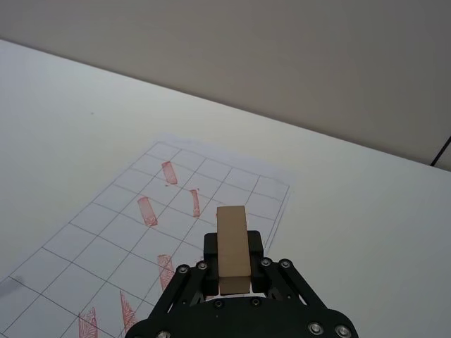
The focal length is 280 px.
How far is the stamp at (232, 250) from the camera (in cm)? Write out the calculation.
Physical span ≈ 1.8 cm
Edge pixels: (217, 251), (250, 249)
Span in pixels = √((250 - 217)² + (251 - 249)²) = 33 px
Depth = focal length · physical span / span in pixels = 280 · 1.8 / 33 = 15.3 cm
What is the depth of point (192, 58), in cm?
44.6
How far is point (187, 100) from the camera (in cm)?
46.1
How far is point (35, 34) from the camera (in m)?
0.574
